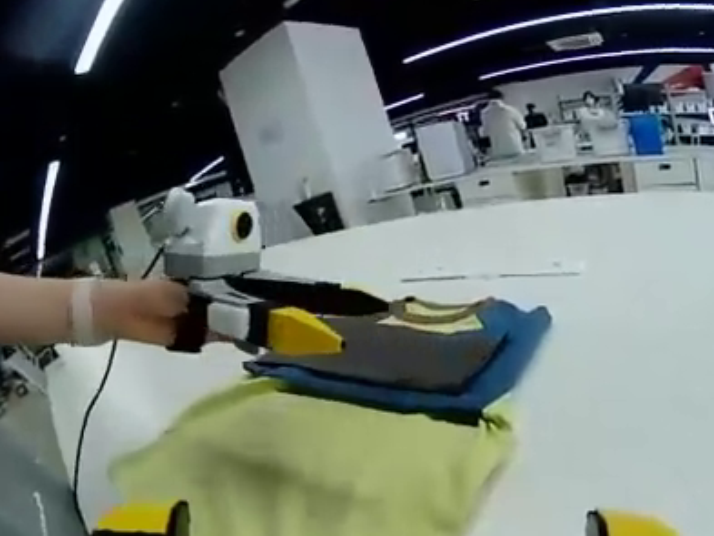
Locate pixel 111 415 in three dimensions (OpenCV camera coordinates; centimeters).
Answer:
(-38.9, 21.0, 47.6)

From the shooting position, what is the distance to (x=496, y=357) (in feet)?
1.037

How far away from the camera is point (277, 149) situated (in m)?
3.235

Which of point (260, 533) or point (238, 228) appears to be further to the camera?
point (238, 228)

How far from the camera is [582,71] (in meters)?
4.891

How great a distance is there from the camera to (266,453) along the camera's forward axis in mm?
289

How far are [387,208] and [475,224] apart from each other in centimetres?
248.0

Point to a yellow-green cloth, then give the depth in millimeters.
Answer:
[322,502], 217 millimeters

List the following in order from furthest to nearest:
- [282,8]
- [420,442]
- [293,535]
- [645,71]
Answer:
[645,71]
[282,8]
[420,442]
[293,535]

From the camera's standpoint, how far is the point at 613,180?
390.6 cm

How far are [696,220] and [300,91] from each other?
295.5 centimetres

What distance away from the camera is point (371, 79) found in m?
3.429

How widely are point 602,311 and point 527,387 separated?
150 mm

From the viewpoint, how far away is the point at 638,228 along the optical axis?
0.563 m

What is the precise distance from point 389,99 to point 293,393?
6.166 metres

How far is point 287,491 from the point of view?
235mm

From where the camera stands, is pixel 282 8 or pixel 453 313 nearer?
pixel 453 313

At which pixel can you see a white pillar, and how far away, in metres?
(304, 115), 2.963 metres

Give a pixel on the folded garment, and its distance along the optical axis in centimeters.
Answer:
(415, 357), 36.6 centimeters

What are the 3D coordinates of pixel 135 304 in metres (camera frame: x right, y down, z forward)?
(-0.192, 0.024, 0.291)
